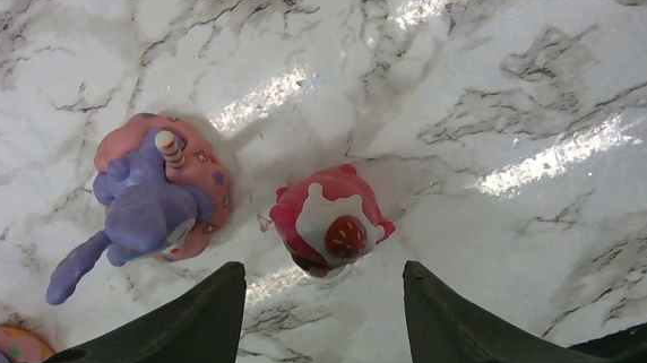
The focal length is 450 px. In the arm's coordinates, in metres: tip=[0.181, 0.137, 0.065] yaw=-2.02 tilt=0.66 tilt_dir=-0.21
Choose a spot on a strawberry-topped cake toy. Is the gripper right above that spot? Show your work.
Strawberry-topped cake toy: at (329, 221)
Going straight down, the gripper lands at: (325, 270)
Gap right in the picture ≈ 0.004 m
Gap up in the picture ≈ 0.020 m
Picture right, in the arm's axes = (cos(yaw), sin(yaw)) = (cos(-2.02), sin(-2.02)) = (-0.434, -0.901)
Picture up, in the arm's axes = (-sin(yaw), cos(yaw)) = (0.901, -0.434)
Move = gap right * picture right + gap up * picture up = 0.004 * (-0.434, -0.901) + 0.020 * (0.901, -0.434) = (0.016, -0.012) m
Target = tip + move = (0.181, 0.137) + (0.016, -0.012) = (0.197, 0.125) m
Distance to move = sqrt(0.016^2 + (-0.012)^2) = 0.02000 m
Lined up (within 0.02 m)? 0.02000 >= 0.02, so no
